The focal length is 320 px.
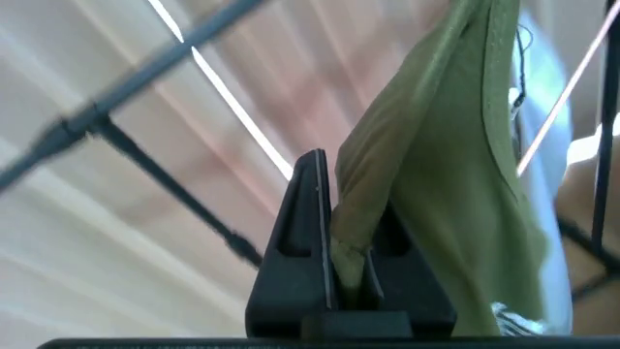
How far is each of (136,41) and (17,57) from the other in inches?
7.41

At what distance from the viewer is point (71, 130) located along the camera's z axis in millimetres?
346

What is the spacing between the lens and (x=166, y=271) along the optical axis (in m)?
0.89

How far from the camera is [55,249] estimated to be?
74.8 cm

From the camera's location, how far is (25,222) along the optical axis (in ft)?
2.28

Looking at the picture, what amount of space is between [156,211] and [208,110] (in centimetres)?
30.3

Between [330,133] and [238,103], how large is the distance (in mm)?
236

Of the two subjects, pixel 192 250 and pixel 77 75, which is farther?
pixel 192 250

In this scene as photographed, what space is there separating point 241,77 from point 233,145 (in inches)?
6.43

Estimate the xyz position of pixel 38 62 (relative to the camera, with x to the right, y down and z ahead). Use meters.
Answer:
(-0.462, -0.186, 0.536)

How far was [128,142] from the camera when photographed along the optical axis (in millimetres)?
387

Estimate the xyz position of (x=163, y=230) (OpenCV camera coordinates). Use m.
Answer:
(-0.373, 0.153, 0.810)

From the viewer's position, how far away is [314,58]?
2.174 ft

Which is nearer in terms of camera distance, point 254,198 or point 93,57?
point 93,57

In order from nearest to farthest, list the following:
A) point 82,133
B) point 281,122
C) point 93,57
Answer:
1. point 82,133
2. point 93,57
3. point 281,122

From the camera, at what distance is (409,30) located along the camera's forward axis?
68.3 centimetres

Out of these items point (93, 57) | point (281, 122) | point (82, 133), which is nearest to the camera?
point (82, 133)

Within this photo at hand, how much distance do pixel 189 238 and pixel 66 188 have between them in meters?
0.30

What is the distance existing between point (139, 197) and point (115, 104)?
455 millimetres

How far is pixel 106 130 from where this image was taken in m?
0.36

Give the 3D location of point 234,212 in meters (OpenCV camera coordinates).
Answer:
(-0.193, 0.111, 0.838)

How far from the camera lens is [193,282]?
36.74 inches

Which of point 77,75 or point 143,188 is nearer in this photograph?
point 77,75
